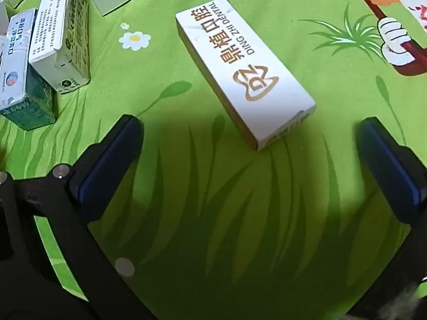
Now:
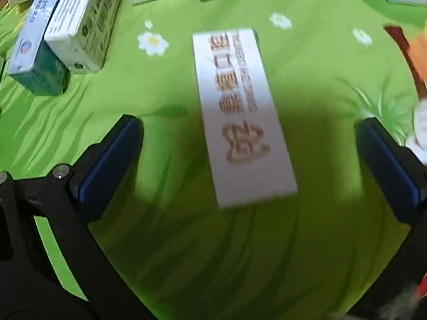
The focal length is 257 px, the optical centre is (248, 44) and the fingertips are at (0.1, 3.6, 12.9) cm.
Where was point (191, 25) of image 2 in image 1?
[165, 14]
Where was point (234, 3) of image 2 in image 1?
out of view
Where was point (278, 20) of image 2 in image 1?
out of view
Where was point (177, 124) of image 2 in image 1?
[184, 98]
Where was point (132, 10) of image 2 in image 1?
[104, 20]
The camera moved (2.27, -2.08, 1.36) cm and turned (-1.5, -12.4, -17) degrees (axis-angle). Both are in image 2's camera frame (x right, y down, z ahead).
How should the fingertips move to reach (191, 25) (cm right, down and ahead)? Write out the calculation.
Same point in image 1: (165, 14)
Lens distortion: small
Without the rotation = (165, 14) rotated by (1.5, 12.4, 17) degrees = (235, -6)
Parallax in x = 235 − 191 = 44 px
Pixels from centre = 235 − 248 = -13 px
Depth = (focal length × move right − pixels from centre × move ahead) / parallax = (257 × 2.27 − (-13) × 1.36) / 44 = (583.39 − (-17.68)) / 44 = 601.07 / 44 = 13.7 cm
Right of the camera = (x − centre x) × depth / focal length = (191 − 248) × 13.7 / 257 = -3.0 cm
Down from the camera = (y − centre y) × depth / focal length = (25 − 44) × 13.7 / 257 = -1.0 cm
From the fingertips = (right, down, depth) − fingertips = (-3.0, -1.0, 13.7) − (0.1, 3.6, 12.9) = (-3.1, -4.6, 0.8) cm
Would closing now pinch that exact spot? no
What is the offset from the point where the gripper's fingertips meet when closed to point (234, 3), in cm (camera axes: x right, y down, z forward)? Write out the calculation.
Same point in image 1: out of view, so can't triangulate
Depth by eye ≈ 15.7 cm
Right of the camera = (x − centre x) × depth / focal length = (234 − 248) × 15.7 / 257 = -0.9 cm
Down from the camera = (y − centre y) × depth / focal length = (3 − 44) × 15.7 / 257 = -2.5 cm
From the fingertips = (right, down, depth) − fingertips = (-0.9, -2.5, 15.7) − (0.1, 3.6, 12.9) = (-1.0, -6.1, 2.8) cm
Would closing now pinch that exact spot? no
